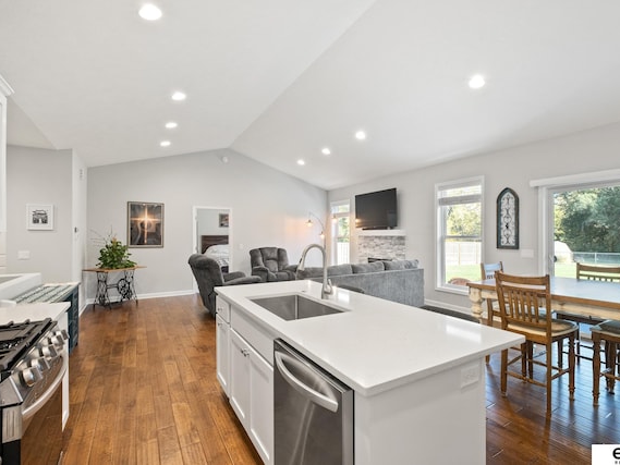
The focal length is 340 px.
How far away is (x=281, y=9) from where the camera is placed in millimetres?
2617

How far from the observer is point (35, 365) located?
4.19ft

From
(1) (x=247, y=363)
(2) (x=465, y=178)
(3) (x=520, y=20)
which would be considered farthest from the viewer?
(2) (x=465, y=178)

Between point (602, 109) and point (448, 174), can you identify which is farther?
point (448, 174)

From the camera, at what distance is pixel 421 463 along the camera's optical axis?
1166mm

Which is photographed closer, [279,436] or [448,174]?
[279,436]

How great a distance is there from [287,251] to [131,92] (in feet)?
18.4

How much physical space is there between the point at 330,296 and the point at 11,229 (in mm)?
4876

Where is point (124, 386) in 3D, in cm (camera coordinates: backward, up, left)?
(-301, -134, 162)

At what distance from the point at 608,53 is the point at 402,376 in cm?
343

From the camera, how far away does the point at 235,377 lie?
2261mm

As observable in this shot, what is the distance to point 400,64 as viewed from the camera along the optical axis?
3.49 metres

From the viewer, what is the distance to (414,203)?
630 cm

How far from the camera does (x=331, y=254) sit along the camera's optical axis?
8.95 m

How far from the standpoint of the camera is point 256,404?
185 centimetres

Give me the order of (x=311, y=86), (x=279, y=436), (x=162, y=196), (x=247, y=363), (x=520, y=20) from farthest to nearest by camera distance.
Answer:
(x=162, y=196) → (x=311, y=86) → (x=520, y=20) → (x=247, y=363) → (x=279, y=436)

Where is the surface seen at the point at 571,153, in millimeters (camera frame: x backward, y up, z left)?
(-4034, 977, -3220)

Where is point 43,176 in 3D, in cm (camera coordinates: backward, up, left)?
(-488, 78, 375)

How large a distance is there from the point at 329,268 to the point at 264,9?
3.05 metres

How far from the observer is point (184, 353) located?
380 centimetres

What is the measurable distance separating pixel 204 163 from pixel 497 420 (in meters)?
7.08

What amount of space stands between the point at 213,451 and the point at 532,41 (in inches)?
154
